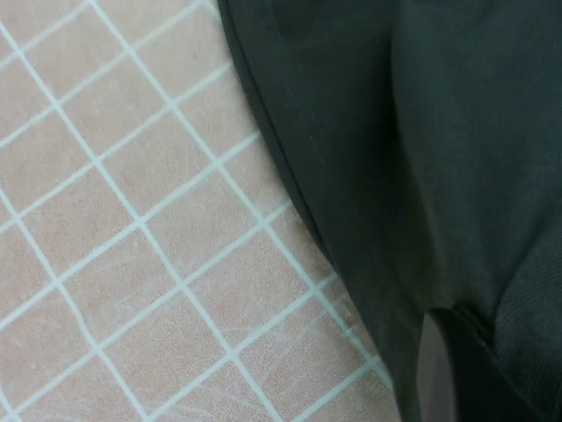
[request] Estimate the true distance between the point at column 421, row 242 and the point at column 520, row 44. Reply in plain English.
[reply] The distance is about 107 millimetres.
[request] I need the actual distance from the point at column 242, row 157 to the point at column 478, row 384, not the on-screen one. Reply in plain English.
[reply] approx 189 millimetres
[request] Give me the depth of the point at column 375, row 326. Reply in plain English.
[reply] 225 millimetres, roughly.
[request] Tell me how far into the scene the point at column 335, row 41 sits, measured from the camera. Reply in plain English.
[reply] Its depth is about 267 millimetres.
[request] Camera-to-point at column 367, row 242 range? Reply in plain English.
[reply] The depth is 233 millimetres.
[request] Would you say the point at column 478, row 384 is behind the point at column 242, row 157, depth-wise, from the camera's view? (yes/no)
[reply] no
[request] From the camera, how far is the point at column 421, row 242? Reply in plain English.
[reply] Around 219 millimetres.
[request] the depth at the point at column 520, row 44? Reply in plain English.
[reply] That's 247 millimetres.
